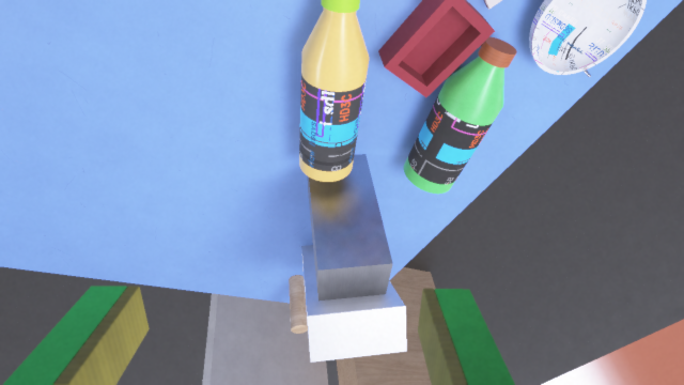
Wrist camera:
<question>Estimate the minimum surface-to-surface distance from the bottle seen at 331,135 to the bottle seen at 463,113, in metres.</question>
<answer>0.063 meters</answer>
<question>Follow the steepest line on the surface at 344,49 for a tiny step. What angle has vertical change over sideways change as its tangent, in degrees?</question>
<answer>25 deg</answer>
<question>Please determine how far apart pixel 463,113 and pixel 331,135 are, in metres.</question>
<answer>0.124 meters</answer>
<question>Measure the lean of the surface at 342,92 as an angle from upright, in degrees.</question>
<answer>82 deg</answer>
